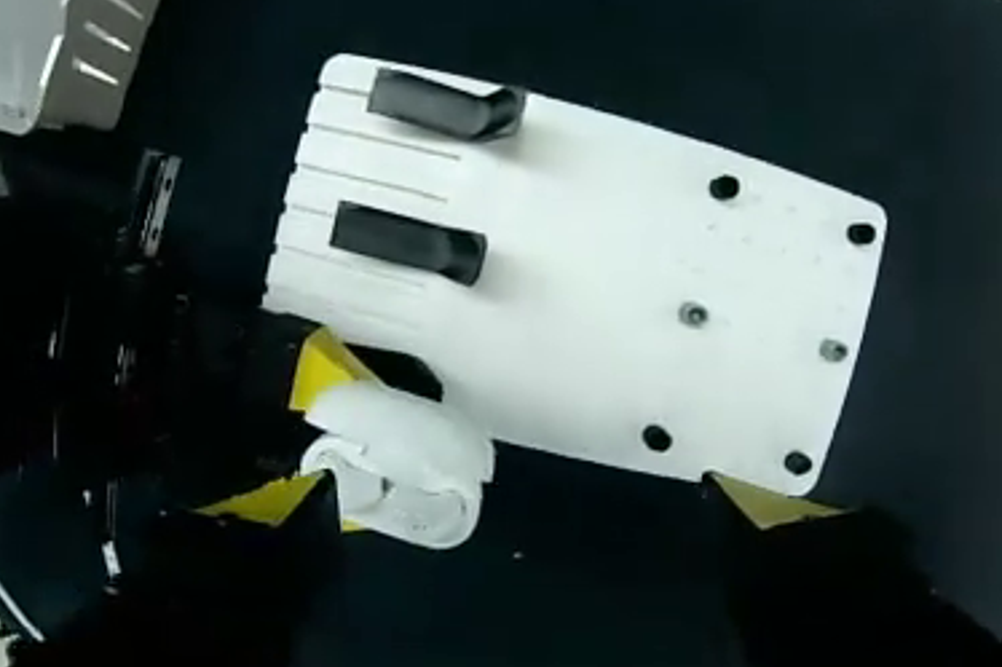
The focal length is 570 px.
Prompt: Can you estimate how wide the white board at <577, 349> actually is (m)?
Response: about 0.158 metres

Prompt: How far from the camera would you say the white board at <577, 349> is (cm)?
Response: about 25.6 centimetres

